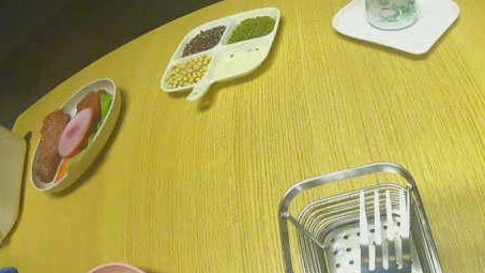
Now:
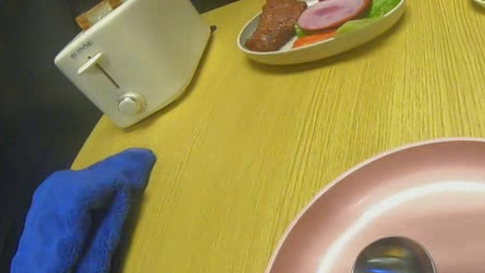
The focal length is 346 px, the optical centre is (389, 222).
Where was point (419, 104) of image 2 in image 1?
[112, 219]
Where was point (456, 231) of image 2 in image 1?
out of view
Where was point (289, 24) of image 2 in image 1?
[55, 148]
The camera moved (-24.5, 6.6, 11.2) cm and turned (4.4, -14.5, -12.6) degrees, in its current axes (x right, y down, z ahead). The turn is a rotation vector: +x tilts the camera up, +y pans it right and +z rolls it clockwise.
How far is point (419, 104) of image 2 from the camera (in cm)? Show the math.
In image 1: (112, 219)
Lens distortion: too large to triangulate
Estimated depth ~ 25.1 cm
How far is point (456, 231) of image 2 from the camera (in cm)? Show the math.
In image 1: out of view, so can't triangulate
Estimated depth ~ 19.0 cm
